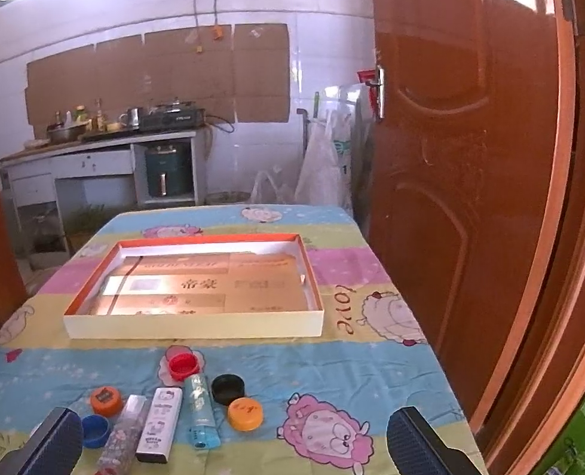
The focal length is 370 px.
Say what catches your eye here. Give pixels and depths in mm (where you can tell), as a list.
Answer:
- clear lighter (122, 438)
- shallow white box (194, 326): 376 mm
- teal lighter (198, 411): 274 mm
- white lighter (159, 423): 258 mm

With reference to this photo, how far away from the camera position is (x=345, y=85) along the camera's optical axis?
7.354ft

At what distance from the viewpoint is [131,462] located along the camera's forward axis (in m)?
0.22

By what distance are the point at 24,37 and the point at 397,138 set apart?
254.5 centimetres

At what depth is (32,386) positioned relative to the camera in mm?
285

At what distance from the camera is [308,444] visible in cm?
26.1

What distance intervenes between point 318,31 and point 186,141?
112.7 centimetres

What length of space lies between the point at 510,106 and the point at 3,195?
2.62 metres

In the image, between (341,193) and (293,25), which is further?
(293,25)

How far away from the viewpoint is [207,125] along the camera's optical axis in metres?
2.16

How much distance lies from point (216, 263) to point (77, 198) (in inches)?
74.68

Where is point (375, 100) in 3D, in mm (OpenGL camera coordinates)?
(295, 479, -1201)

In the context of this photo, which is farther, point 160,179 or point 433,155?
point 160,179

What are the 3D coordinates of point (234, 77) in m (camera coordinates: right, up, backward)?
(-0.326, 1.019, -2.153)

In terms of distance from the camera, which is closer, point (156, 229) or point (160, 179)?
point (156, 229)

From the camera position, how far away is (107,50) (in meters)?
1.98

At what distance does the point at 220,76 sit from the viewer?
2.14 meters

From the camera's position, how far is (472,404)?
2.142 feet
